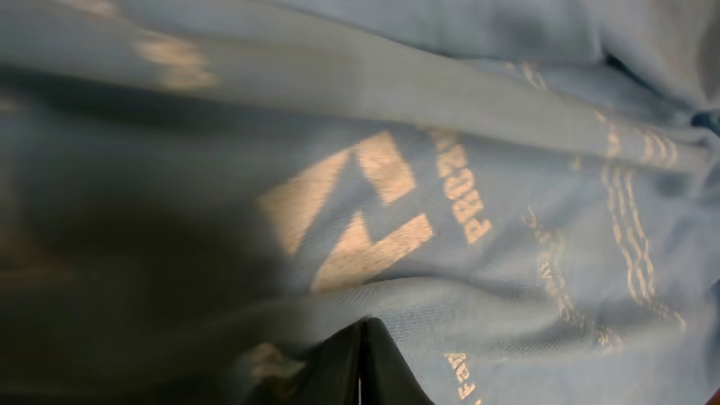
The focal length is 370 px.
What's the distance to the surface at column 642, row 380 from the camera position? Use a full sentence.
The distance between the lens and the surface at column 642, row 380 is 17.5 cm.

For this image, determine the depth of the surface at column 267, row 102. Use a full sentence.
The distance between the camera and the surface at column 267, row 102 comes out to 8.0 cm.

hey which is further back, the surface at column 83, row 290 or the surface at column 293, row 289
Use a full sentence.
Seen from the camera, of the surface at column 83, row 290 and the surface at column 293, row 289 the further one is the surface at column 293, row 289.

Quick one: depth of the surface at column 209, row 308? Use a full sentence.
Along the camera's viewing axis, the surface at column 209, row 308 is 7.9 cm out.

Quick check: how far is the surface at column 86, row 350 from the surface at column 83, row 290? Use a full sentence.
Measured point to point, the surface at column 86, row 350 and the surface at column 83, row 290 are 1.1 cm apart.

